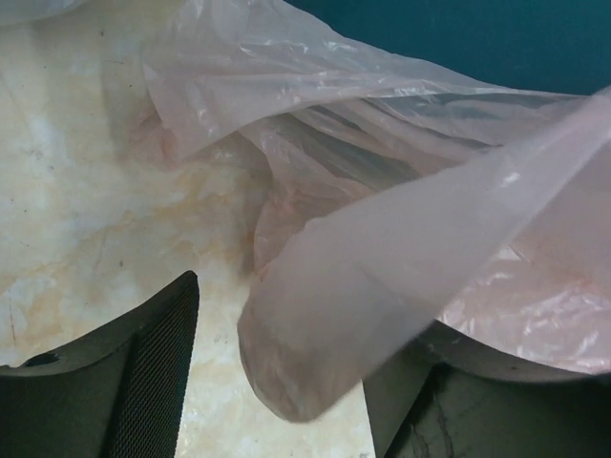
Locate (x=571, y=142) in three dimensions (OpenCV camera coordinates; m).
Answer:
(0.065, -0.021, 0.106)

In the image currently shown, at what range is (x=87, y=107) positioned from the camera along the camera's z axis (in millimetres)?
203

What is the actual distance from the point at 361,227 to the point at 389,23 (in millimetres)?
141

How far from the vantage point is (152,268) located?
217 millimetres

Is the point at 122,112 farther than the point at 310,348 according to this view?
Yes

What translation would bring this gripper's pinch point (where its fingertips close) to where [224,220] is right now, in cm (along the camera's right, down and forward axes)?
(-3.9, -2.4, 10.4)

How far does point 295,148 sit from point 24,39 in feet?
0.46

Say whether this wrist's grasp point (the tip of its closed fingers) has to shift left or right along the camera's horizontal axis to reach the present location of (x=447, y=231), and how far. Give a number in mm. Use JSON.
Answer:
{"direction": "right", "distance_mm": 44}

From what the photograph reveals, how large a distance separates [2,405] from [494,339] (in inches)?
6.04

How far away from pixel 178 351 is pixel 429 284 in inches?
2.73

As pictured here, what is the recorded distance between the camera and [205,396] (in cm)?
23.0

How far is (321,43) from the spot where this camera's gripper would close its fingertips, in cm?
9.0

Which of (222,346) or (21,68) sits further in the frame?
(222,346)

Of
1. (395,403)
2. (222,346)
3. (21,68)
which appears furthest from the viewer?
(222,346)

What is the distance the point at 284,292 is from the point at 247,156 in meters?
0.18

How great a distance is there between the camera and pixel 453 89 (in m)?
0.15

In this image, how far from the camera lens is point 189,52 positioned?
0.16m

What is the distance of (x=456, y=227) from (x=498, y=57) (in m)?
0.12

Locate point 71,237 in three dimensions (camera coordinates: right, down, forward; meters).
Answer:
(-0.113, 0.004, 0.191)

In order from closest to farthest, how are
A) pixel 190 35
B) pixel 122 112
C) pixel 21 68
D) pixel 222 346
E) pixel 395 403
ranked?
pixel 395 403
pixel 190 35
pixel 21 68
pixel 122 112
pixel 222 346

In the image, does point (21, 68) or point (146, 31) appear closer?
point (21, 68)

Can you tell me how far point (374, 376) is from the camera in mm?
112

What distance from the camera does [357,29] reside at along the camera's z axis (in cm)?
21.5

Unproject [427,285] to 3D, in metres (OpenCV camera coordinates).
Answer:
(0.027, 0.013, 0.095)

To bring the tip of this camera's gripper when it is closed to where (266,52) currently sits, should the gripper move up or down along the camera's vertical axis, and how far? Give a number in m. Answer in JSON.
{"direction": "up", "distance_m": 0.085}

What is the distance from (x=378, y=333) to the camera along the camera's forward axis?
0.10 metres

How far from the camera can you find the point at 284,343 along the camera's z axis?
0.11m
